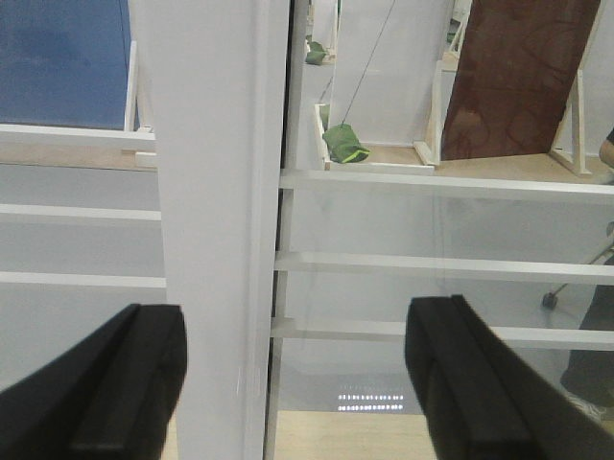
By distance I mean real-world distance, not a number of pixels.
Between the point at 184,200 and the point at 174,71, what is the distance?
8.4cm

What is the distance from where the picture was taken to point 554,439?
0.069 metres

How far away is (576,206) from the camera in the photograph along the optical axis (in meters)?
0.343

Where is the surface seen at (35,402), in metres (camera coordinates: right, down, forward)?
(-0.041, 0.031, 0.075)

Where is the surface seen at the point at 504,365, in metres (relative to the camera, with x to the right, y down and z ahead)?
(0.039, 0.029, 0.088)

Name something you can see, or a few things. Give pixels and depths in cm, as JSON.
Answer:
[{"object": "white frame post", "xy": [212, 240], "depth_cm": 32.7}]

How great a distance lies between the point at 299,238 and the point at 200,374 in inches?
5.90

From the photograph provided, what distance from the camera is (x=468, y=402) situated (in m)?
0.080

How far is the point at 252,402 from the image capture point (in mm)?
400

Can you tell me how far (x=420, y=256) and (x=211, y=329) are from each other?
0.166m

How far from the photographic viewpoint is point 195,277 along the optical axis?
34.2 cm

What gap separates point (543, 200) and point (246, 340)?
0.796 ft

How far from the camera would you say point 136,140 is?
360 mm

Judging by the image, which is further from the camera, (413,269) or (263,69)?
(413,269)

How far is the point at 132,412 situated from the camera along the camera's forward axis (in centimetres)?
7.9

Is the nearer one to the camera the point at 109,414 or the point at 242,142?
the point at 109,414

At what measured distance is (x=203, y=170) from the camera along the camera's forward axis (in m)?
0.304
